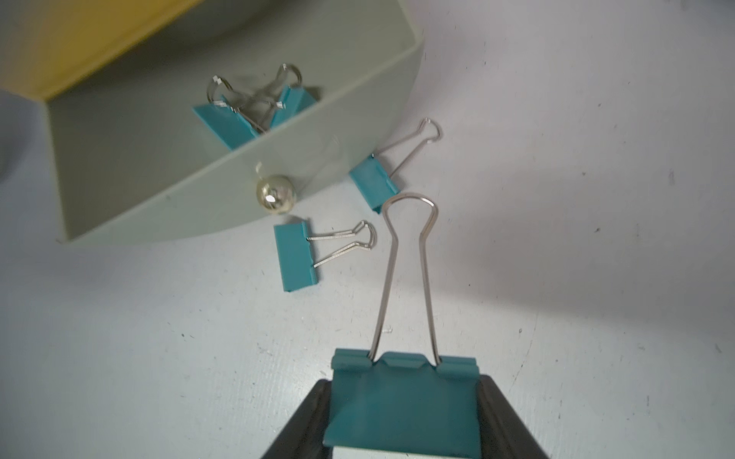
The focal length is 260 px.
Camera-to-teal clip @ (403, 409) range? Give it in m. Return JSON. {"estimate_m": 0.070}
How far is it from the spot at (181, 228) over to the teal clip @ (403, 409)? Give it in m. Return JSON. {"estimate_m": 0.161}
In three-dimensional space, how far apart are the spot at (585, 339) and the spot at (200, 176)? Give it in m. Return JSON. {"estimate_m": 0.236}
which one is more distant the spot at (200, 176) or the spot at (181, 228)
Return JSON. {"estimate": "spot at (181, 228)"}
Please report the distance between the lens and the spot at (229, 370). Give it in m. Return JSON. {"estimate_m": 0.212}
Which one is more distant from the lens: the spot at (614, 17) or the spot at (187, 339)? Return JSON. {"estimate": "spot at (187, 339)"}
